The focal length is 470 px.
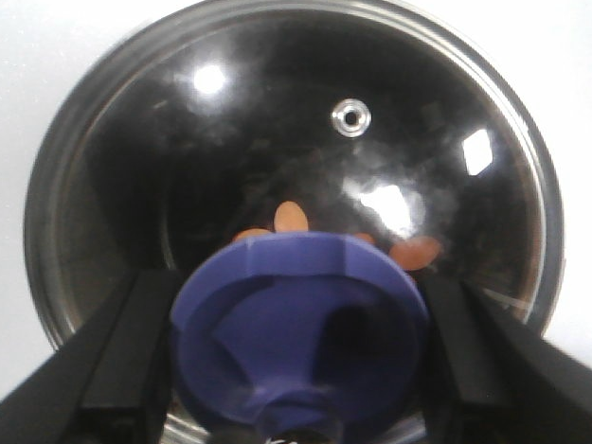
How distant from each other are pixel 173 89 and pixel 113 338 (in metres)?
0.10

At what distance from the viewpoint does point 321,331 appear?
0.09 meters

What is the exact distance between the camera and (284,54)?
0.15 meters

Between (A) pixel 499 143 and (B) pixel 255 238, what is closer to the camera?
(B) pixel 255 238

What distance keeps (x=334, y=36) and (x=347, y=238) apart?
88 mm

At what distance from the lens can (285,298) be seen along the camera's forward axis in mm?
90

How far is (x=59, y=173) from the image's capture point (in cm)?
15.2

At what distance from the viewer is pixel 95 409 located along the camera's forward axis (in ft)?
0.24

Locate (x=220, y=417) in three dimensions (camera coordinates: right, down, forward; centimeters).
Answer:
(-1.5, 3.8, 9.4)

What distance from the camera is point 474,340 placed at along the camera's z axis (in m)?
0.09

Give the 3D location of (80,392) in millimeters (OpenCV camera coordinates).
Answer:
(-34, 27, 75)

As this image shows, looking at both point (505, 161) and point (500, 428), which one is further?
point (505, 161)

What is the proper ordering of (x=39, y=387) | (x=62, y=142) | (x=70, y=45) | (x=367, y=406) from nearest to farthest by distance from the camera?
(x=39, y=387) < (x=367, y=406) < (x=62, y=142) < (x=70, y=45)

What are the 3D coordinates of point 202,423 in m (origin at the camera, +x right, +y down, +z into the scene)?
(-0.019, 0.041, 0.098)

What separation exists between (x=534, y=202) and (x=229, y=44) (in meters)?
0.12

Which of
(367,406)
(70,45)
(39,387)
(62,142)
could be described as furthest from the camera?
(70,45)

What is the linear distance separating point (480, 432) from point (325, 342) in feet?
0.10

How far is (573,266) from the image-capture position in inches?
10.18

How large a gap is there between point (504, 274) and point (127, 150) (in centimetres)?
14.2

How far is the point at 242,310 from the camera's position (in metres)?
0.09

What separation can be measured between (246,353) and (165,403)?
0.063 feet

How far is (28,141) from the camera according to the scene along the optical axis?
9.77 inches

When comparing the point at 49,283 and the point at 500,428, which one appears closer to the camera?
the point at 500,428
